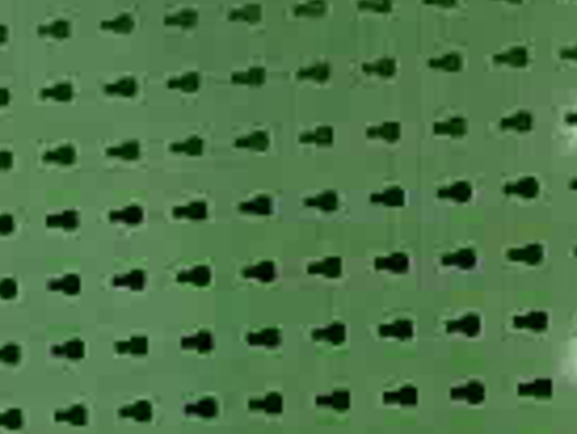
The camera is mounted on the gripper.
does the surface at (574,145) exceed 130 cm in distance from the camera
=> No
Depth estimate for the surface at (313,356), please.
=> The surface at (313,356) is at a depth of 67.5 cm.
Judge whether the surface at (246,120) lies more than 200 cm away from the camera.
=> No
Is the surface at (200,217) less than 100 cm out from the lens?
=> Yes
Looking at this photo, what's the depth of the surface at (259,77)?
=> The range from the camera to the surface at (259,77) is 72.7 cm.
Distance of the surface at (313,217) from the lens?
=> From the lens, the surface at (313,217) is about 69.2 cm away.
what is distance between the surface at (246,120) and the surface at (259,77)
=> The segment joining the surface at (246,120) and the surface at (259,77) has a length of 3.9 cm.
